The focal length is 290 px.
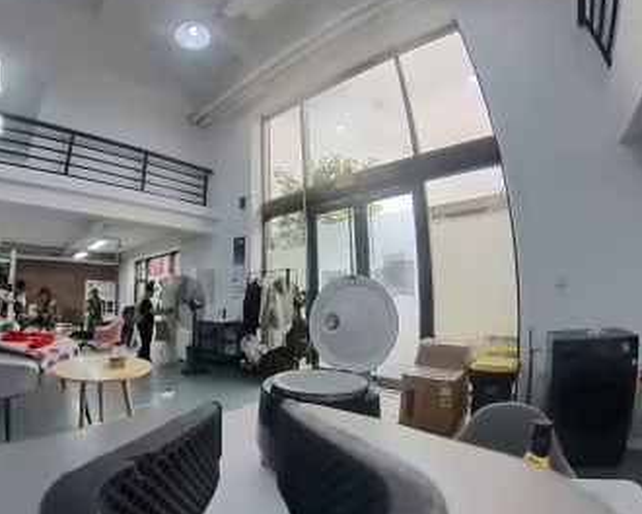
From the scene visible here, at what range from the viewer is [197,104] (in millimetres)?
5583

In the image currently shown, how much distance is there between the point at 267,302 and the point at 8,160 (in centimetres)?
473.5

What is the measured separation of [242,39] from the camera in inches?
171.95

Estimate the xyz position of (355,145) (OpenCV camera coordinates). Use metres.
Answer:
(0.543, -1.656, 4.346)

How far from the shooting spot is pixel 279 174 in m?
5.240

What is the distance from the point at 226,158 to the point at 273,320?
3.467 meters

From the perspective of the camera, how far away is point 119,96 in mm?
4369

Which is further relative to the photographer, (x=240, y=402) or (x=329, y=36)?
(x=329, y=36)

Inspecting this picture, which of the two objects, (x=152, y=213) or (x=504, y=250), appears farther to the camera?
(x=152, y=213)

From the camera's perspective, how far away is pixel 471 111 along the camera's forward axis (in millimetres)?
3385

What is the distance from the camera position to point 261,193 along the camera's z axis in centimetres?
527.0

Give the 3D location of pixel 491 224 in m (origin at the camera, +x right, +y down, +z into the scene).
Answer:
(1.894, -0.351, 3.203)

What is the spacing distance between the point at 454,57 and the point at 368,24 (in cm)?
131.0

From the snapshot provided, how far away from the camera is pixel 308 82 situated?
4.709m

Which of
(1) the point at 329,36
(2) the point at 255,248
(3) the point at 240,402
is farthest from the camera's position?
(2) the point at 255,248

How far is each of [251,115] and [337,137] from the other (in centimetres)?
194.8

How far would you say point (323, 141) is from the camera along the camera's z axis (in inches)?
184.80

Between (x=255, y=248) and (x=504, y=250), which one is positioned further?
(x=255, y=248)

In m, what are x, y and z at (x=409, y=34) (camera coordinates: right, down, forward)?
(1.406, -3.153, 3.750)

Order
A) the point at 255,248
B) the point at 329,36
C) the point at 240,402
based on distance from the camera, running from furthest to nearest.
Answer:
the point at 255,248, the point at 329,36, the point at 240,402

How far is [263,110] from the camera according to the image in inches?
210.30

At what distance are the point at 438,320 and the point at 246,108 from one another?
499.9cm

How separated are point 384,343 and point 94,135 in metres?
5.619
